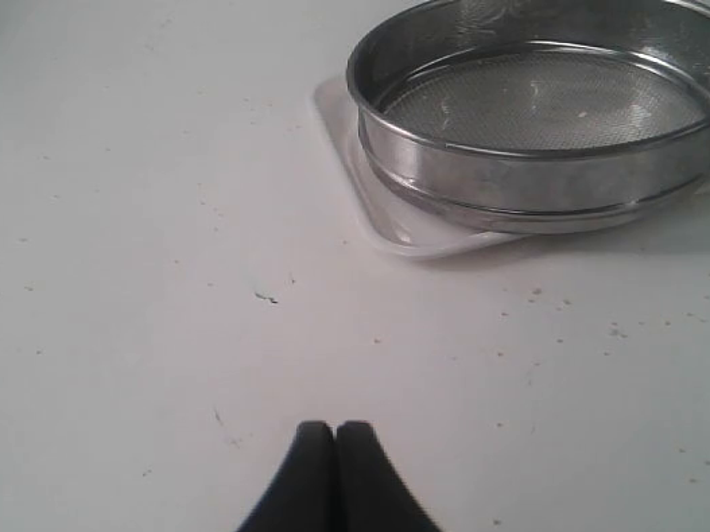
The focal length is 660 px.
Q: Is the gripper more to the left than the white tray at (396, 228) is?
A: Yes.
Q: Distance the end effector must still advance to draw level with the sieve? [cm] Leave out the unit.
A: 31.7
Q: 17 centimeters forward along the gripper axis — would that still leave it short of the white tray?
A: Yes.
Q: Sideways adjustment for the sieve? [cm] Leave out the unit. Positive means left.
A: -11.6
